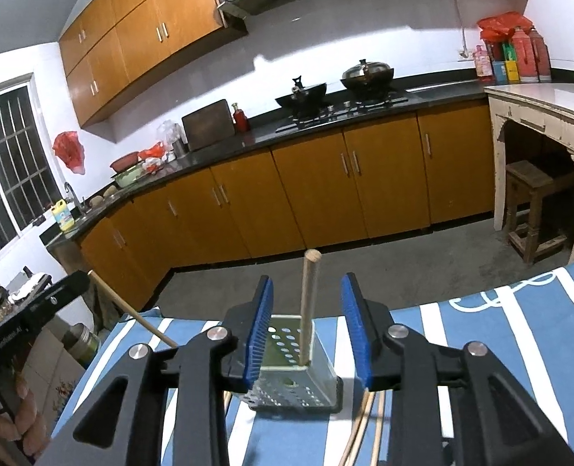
Input: How far is the surface at 387,133 from the surface at 359,194?
Output: 0.36 metres.
Input: The surface at 387,133 vs the surface at 507,308: is the first one farther from the camera?
Output: Yes.
Input: I need to know if the surface at 231,64 is closer than 0.8 metres to the camera.
Output: No.
Input: Which is farther out, the surface at 182,46 or the surface at 470,367?
Output: The surface at 182,46.
Input: Looking at this photo, what's the depth of the surface at 310,150?
Output: 1.28 metres.
